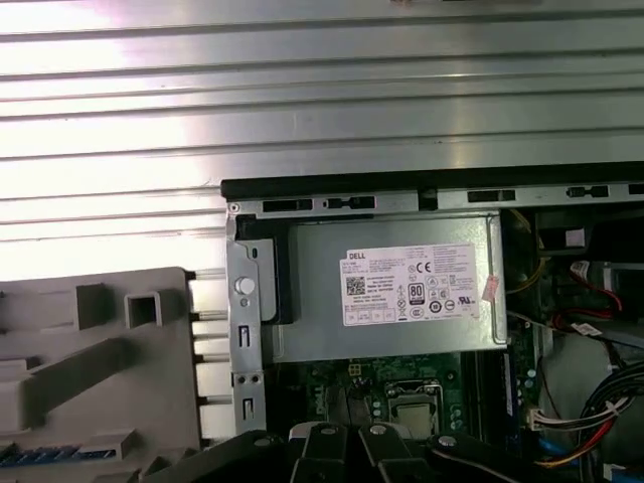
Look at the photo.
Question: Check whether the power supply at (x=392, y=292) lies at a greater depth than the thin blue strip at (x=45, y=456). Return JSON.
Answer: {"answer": false}

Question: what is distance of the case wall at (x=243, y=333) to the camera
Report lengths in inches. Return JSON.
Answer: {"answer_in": 8.2}

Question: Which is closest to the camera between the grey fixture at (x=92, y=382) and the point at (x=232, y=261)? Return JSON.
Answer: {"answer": "point at (x=232, y=261)"}

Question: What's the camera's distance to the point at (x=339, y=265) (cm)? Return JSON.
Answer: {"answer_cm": 22.4}

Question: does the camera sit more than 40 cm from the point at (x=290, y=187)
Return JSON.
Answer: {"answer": false}

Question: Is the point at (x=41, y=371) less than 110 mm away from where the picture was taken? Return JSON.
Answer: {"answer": false}

